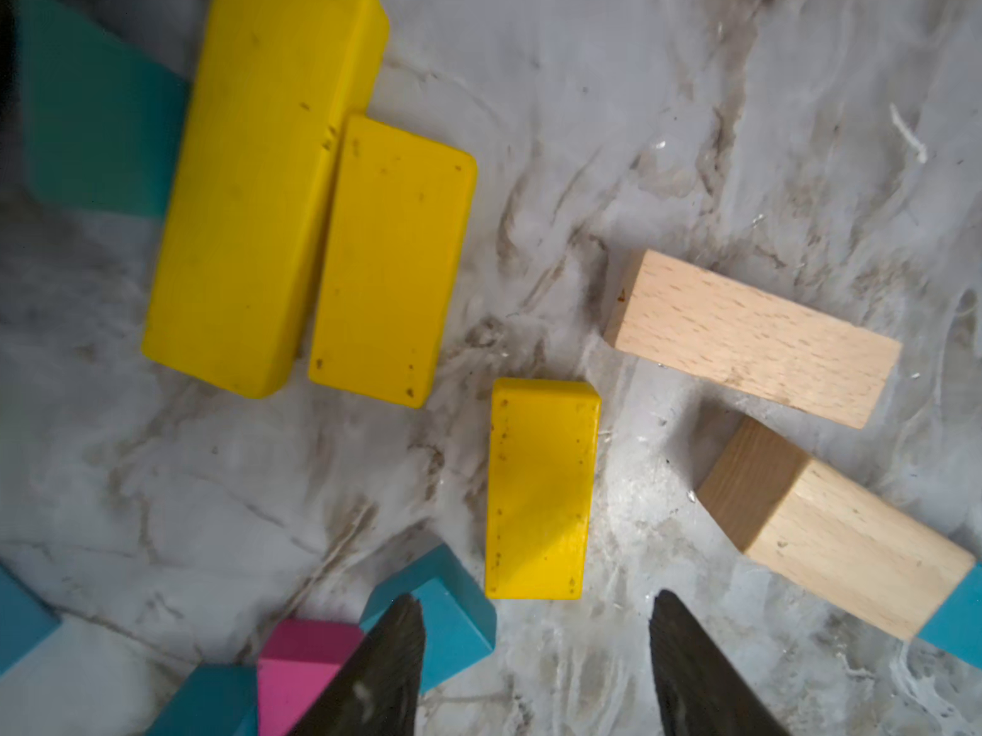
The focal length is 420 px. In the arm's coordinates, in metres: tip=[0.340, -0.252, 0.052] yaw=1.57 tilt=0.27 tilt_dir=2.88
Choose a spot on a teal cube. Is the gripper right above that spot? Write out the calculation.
Teal cube: at (459, 611)
Where the gripper would land: (532, 546)
Error right in the picture ≈ -0.021 m
Error up in the picture ≈ -0.018 m
Picture right, in the arm's axes = (cos(yaw), sin(yaw)) = (cos(1.57), sin(1.57)) = (0.001, 1.000)
Picture up, in the arm's axes = (-sin(yaw), cos(yaw)) = (-1.000, 0.001)
Move = error right · picture right + error up · picture up = -0.021 · (0.001, 1.000) + (-0.018) · (-1.000, 0.001) = (0.018, -0.021) m
Target = tip + move = (0.340, -0.252) + (0.018, -0.021) = (0.358, -0.273) m
Distance to move = √(0.018² + (-0.021)²) = 0.028 m
Lined up (within 0.02 m)? 0.028 ≥ 0.02, so no
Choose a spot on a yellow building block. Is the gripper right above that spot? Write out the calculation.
Yellow building block: at (542, 412)
Where the gripper would land: (532, 546)
Error right in the picture ≈ 0.003 m
Error up in the picture ≈ 0.037 m
Picture right, in the arm's axes = (cos(yaw), sin(yaw)) = (cos(1.57), sin(1.57)) = (0.001, 1.000)
Picture up, in the arm's axes = (-sin(yaw), cos(yaw)) = (-1.000, 0.001)
Move = error right · picture right + error up · picture up = 0.003 · (0.001, 1.000) + 0.037 · (-1.000, 0.001) = (-0.037, 0.003) m
Target = tip + move = (0.340, -0.252) + (-0.037, 0.003) = (0.303, -0.249) m
Distance to move = √((-0.037)² + 0.003²) = 0.037 m
Lined up (within 0.02 m)? 0.037 ≥ 0.02, so no
